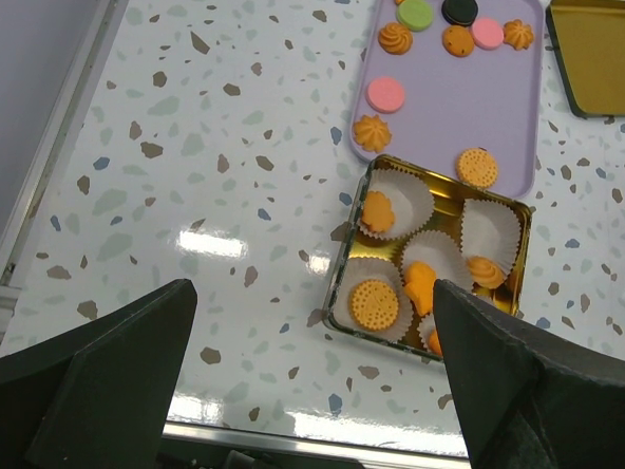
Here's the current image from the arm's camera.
- Relative to the gripper in the camera image, which side does the orange swirl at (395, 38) occupy, left or right?
= right
- Would shoving the lilac tray at (477, 99) leftward bring it closer to the middle of the picture?
= yes
